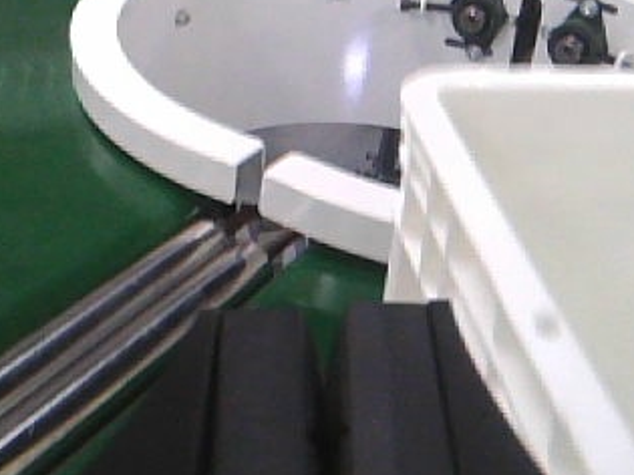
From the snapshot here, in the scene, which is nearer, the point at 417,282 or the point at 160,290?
the point at 417,282

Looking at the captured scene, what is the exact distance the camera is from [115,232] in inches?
26.68

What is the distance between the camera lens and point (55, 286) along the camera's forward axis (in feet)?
2.062

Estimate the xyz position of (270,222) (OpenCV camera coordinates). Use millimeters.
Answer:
(-32, -10, 674)

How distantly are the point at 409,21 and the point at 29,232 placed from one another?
1.990 ft

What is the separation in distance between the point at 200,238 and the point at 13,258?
0.393 feet

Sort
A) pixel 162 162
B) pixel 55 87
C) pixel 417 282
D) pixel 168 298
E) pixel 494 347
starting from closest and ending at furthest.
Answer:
1. pixel 494 347
2. pixel 417 282
3. pixel 168 298
4. pixel 162 162
5. pixel 55 87

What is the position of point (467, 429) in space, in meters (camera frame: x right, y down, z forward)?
(0.014, 0.018, 0.098)

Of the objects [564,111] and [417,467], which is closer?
[417,467]

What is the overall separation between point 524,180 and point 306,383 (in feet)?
0.982

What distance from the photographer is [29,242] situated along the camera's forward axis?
664mm

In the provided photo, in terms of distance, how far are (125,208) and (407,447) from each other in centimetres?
62.5

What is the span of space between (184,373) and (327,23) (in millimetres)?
1077

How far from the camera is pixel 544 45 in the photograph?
3.549ft

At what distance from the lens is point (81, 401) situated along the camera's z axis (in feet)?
1.778

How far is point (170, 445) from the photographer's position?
3.79 inches

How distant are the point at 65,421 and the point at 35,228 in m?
0.187

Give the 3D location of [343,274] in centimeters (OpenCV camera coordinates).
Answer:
(1.6, 2.4, 63.9)

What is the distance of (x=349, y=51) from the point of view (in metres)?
1.171

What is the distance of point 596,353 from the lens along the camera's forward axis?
44.9 centimetres

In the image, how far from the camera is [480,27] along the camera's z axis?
109.5 centimetres

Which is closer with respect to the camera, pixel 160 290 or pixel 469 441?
pixel 469 441

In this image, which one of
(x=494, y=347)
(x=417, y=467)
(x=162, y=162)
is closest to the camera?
(x=417, y=467)
